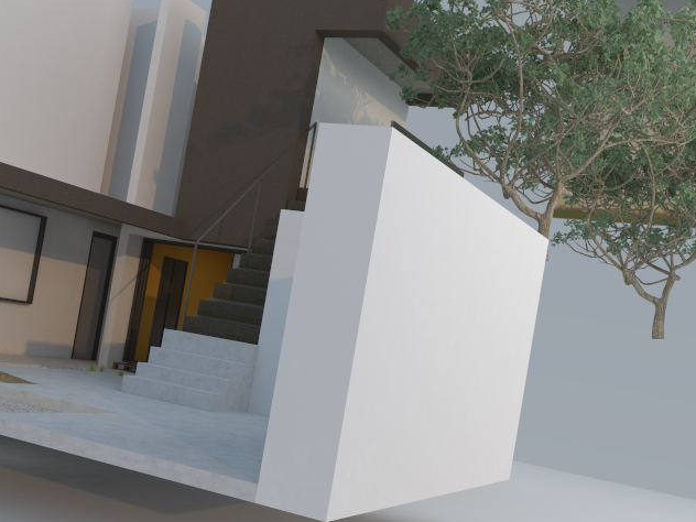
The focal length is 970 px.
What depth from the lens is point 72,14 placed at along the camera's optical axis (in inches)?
553

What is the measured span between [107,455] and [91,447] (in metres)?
0.14

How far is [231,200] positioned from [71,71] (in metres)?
3.19

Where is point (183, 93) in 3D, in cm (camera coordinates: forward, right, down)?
(1534, -260, -264)

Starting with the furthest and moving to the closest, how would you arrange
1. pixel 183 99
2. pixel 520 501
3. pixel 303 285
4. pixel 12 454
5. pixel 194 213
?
pixel 183 99
pixel 194 213
pixel 520 501
pixel 12 454
pixel 303 285

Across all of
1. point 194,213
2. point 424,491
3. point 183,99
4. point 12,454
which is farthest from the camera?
point 183,99

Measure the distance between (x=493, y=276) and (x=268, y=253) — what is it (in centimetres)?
475

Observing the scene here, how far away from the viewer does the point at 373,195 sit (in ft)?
19.0

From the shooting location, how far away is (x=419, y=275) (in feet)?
21.4

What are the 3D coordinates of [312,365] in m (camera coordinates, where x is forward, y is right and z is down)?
(5.81, -0.22, 0.62)

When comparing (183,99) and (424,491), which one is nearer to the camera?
(424,491)

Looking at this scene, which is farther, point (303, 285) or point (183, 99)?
point (183, 99)

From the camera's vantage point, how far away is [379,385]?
6.12 m

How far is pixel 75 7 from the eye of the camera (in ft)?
46.2

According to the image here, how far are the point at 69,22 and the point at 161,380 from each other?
632cm

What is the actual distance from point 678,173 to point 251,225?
7.56 metres

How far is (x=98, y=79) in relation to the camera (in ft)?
48.3

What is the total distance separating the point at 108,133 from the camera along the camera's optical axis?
15061 mm

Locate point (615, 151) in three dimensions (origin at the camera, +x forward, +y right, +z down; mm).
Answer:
(16271, 4357, -1781)

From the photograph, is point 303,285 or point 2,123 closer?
point 303,285

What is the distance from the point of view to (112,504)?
8052 mm

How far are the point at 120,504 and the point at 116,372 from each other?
5.68 meters

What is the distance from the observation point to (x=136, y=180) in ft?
47.8
